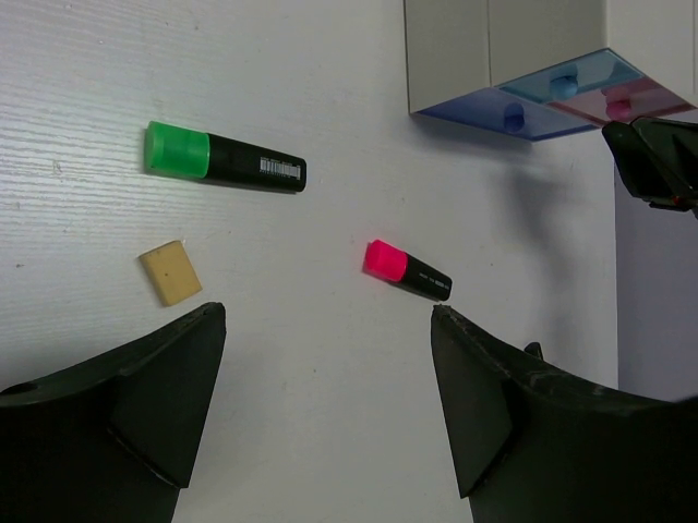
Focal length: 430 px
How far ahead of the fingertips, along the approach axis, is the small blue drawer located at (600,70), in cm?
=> The small blue drawer located at (600,70) is 21.1 centimeters ahead.
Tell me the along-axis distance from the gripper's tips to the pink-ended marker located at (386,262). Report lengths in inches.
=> I'd say 5.4 inches.
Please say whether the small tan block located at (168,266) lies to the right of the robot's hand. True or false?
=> false
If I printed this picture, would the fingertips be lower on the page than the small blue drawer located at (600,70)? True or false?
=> True.
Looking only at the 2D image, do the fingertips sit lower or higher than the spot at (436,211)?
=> In the 2D image, the fingertips appear lower than the spot at (436,211).
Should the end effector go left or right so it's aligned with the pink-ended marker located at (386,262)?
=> Right.
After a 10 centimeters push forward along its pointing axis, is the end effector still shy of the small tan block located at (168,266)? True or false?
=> false
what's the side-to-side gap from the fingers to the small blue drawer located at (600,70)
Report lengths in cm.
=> 18.4 centimeters to the right, roughly.
